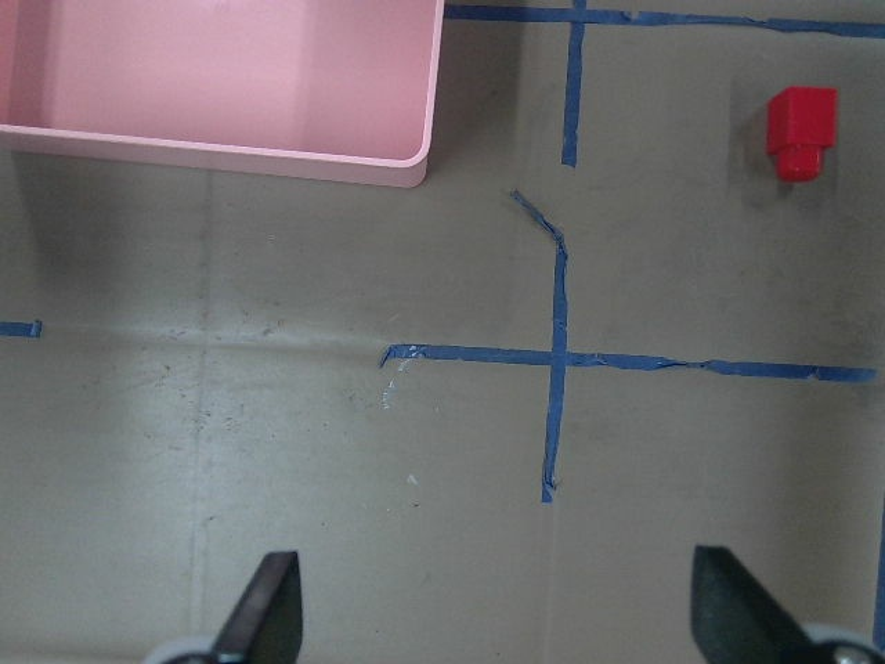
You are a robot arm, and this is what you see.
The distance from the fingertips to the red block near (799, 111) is 39 cm.
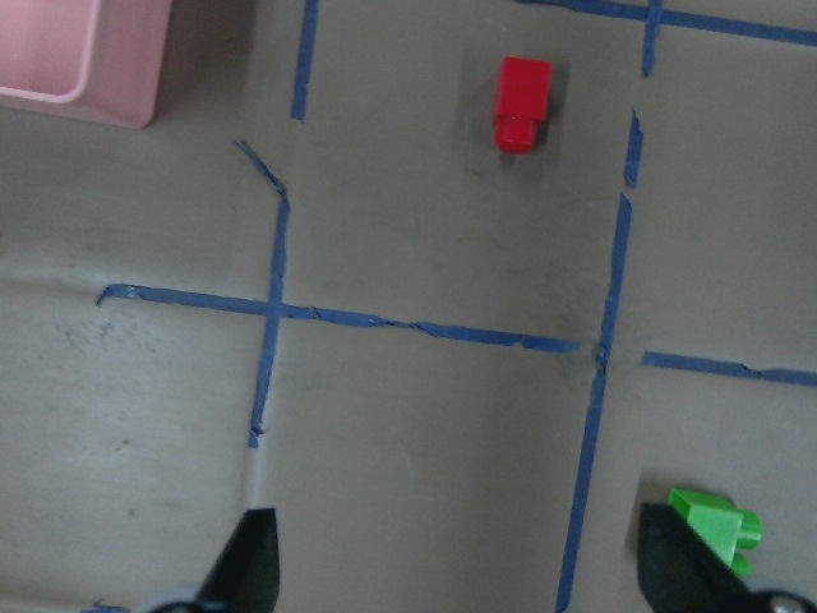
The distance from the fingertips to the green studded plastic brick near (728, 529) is 33 cm.
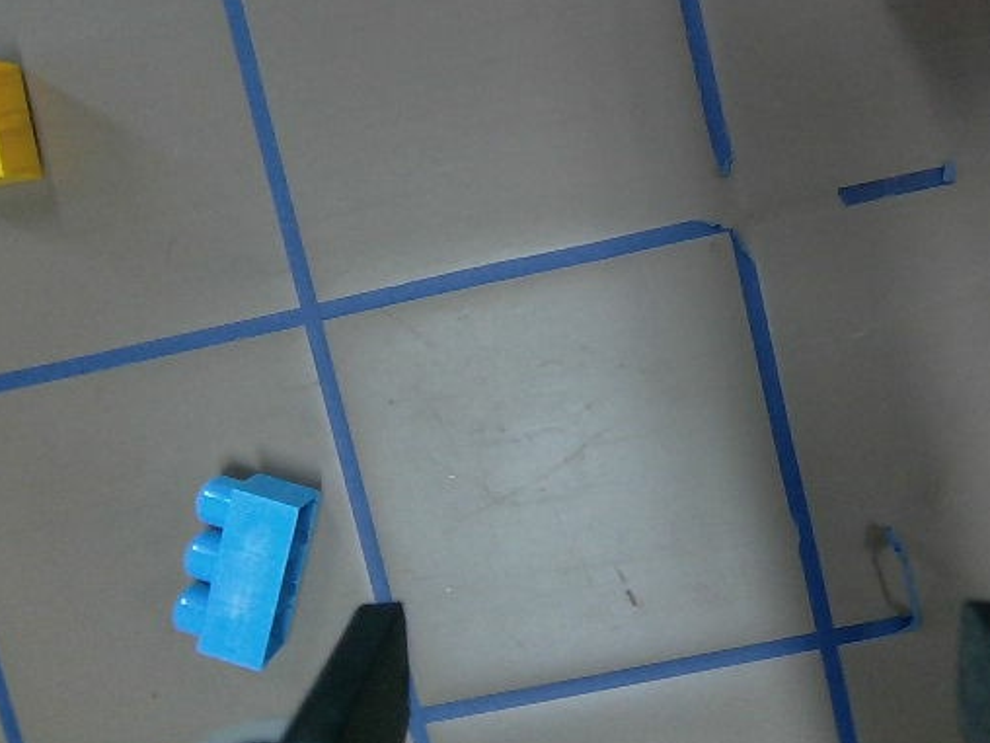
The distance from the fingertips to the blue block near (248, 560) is 39 cm.
